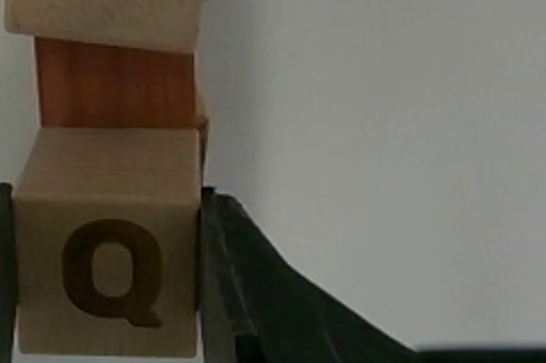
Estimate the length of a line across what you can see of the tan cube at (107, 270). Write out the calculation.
Physical size ~ 3.9 cm
Endpoints: (107, 131), (107, 355)
Size in pixels = 355 - 131 = 224 px
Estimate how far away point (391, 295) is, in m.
0.26
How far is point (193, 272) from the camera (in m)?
0.14
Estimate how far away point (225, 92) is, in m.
0.24
